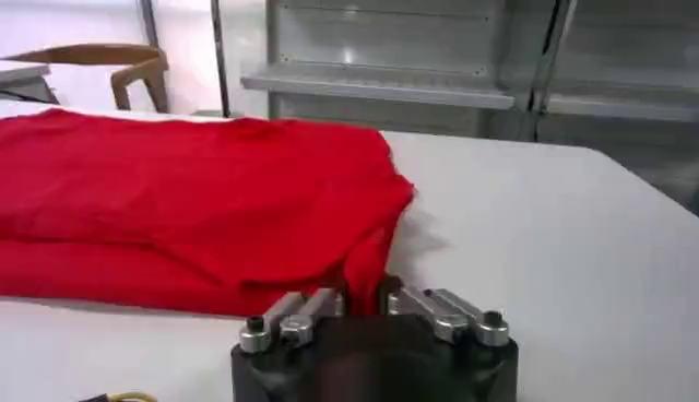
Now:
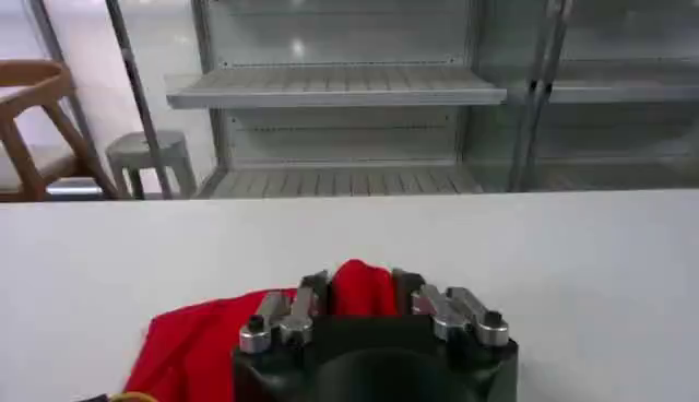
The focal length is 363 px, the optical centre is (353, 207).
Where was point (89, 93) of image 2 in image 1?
[172, 75]
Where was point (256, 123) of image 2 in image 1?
[304, 111]
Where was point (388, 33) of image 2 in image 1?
[423, 45]
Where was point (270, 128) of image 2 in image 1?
[316, 116]
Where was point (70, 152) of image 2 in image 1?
hidden
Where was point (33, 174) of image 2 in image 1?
hidden
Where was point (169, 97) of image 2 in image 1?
[242, 79]
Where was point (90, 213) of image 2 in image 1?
[214, 120]
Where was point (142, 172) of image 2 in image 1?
hidden
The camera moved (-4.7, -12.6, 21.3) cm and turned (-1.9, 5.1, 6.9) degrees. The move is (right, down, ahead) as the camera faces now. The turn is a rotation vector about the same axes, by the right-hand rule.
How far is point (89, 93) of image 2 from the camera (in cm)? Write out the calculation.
Match in image 1: (172, 75)
Lens distortion: small
Corrected for the turn = (172, 75) rotated by (1.9, -5.1, -6.9) degrees = (111, 80)
Disparity in x = 111 - 89 = 22 px
Pixels from centre = 111 - 353 = -242 px
Depth = (focal length * move right - pixels from centre * move ahead) / disparity = (363 * (-4.7) - (-242) * 21.3) / 22 = (-1706.1 - (-5154.6)) / 22 = 3448.5 / 22 = 156.8 cm
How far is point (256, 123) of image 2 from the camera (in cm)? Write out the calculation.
Match in image 1: (304, 111)
Lens distortion: small
Corrected for the turn = (304, 111) rotated by (1.9, -5.1, -6.9) degrees = (258, 105)
Disparity in y = 105 - 123 = -18 px
Pixels from centre = 105 - 207 = -102 px
Depth = (focal length * move down - pixels from centre * move ahead) / disparity = (363 * (-12.6) - (-102) * 21.3) / (-18) = (-4573.8 - (-2172.6)) / (-18) = -2401.2 / (-18) = 133.4 cm
